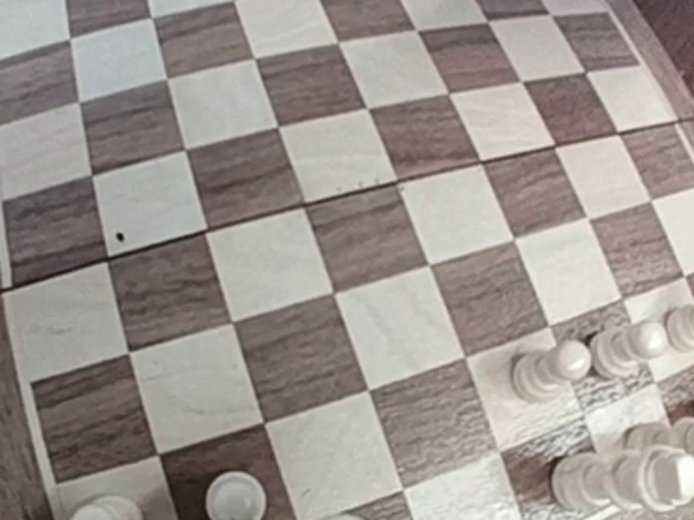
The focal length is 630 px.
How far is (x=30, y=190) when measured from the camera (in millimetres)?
181

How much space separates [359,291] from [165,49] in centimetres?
10.8

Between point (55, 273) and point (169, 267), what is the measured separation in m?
0.035

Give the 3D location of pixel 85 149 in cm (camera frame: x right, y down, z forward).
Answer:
(-8.3, -3.6, 18.8)

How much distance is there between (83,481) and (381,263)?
10.6 centimetres

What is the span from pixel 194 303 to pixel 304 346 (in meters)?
0.034

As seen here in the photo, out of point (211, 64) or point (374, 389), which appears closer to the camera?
point (374, 389)

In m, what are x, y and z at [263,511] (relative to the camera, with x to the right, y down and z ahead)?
(-0.022, 0.067, 0.159)

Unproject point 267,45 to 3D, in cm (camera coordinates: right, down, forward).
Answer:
(-2.8, -7.5, 21.1)

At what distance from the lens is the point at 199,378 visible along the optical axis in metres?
0.169

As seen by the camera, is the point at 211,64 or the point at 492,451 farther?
the point at 211,64

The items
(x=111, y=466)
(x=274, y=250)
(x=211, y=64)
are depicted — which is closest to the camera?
(x=111, y=466)

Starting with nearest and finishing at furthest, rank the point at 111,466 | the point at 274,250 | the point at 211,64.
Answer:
the point at 111,466 → the point at 274,250 → the point at 211,64

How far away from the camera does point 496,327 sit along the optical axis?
187 mm

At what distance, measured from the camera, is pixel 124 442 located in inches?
6.29

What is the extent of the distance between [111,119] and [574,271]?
0.159 m

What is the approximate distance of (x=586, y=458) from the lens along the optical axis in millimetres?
164

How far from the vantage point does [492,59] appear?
0.223 metres

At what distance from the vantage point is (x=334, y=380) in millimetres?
174

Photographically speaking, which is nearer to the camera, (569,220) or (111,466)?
(111,466)

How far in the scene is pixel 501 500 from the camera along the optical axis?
16.9 cm

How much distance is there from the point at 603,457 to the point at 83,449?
14.5cm

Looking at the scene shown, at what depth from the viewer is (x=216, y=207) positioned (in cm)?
18.7
